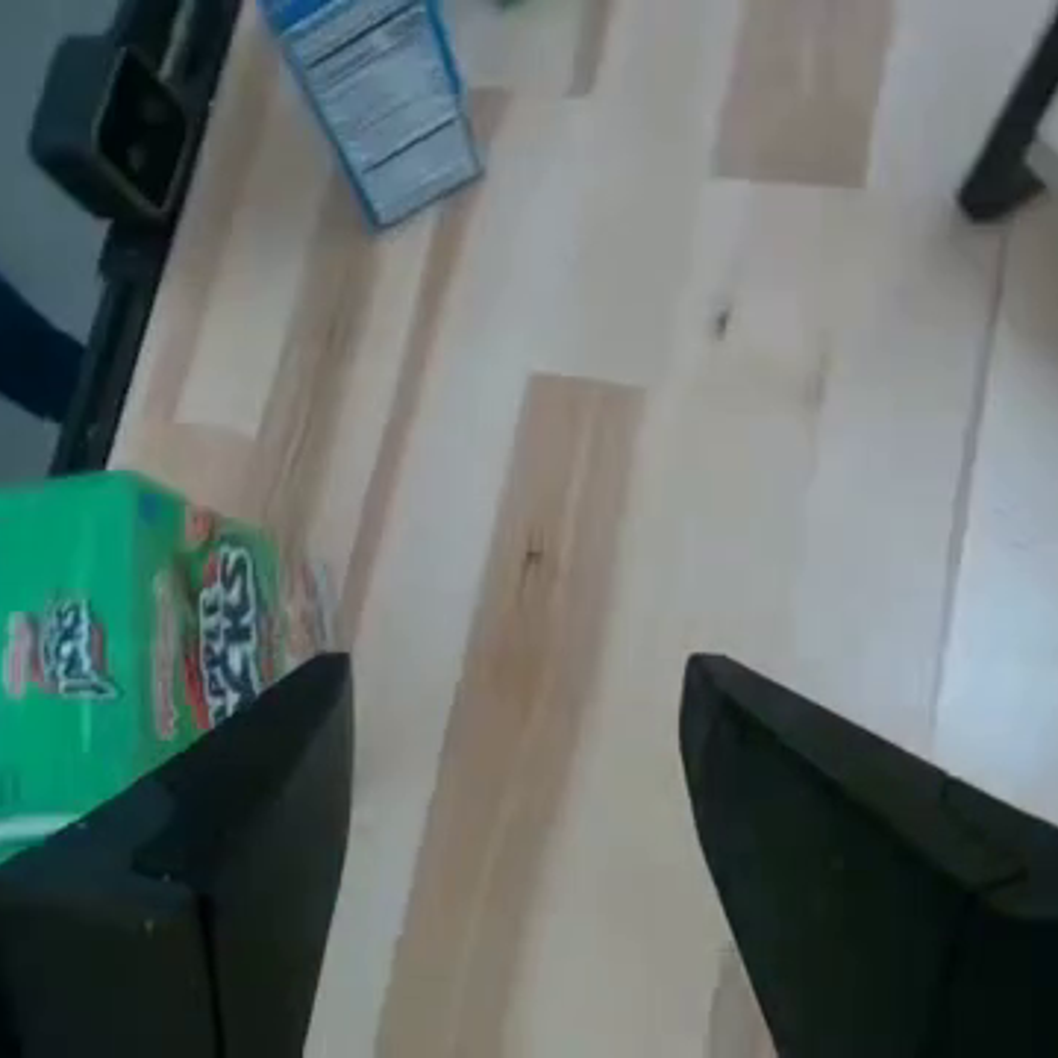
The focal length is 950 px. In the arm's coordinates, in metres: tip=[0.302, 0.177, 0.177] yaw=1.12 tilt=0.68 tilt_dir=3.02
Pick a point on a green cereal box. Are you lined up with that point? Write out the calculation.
Green cereal box: at (113, 659)
Where the gripper would land if lowered straight down: (624, 760)
Gap right in the image ≈ -0.089 m
Gap up in the image ≈ 0.015 m
Image right, in the arm's axes = (cos(yaw), sin(yaw)) = (cos(1.12), sin(1.12)) = (0.436, 0.900)
Image up, in the arm's axes = (-sin(yaw), cos(yaw)) = (-0.900, 0.436)
Move = gap right × image right + gap up × image up = -0.089 × (0.436, 0.900) + 0.015 × (-0.900, 0.436) = (-0.052, -0.074) m
Target = tip + move = (0.302, 0.177) + (-0.052, -0.074) = (0.250, 0.103) m
Distance to move = √((-0.052)² + (-0.074)²) = 0.090 m
Lined up (within 0.02 m)? 0.090 ≥ 0.02, so no
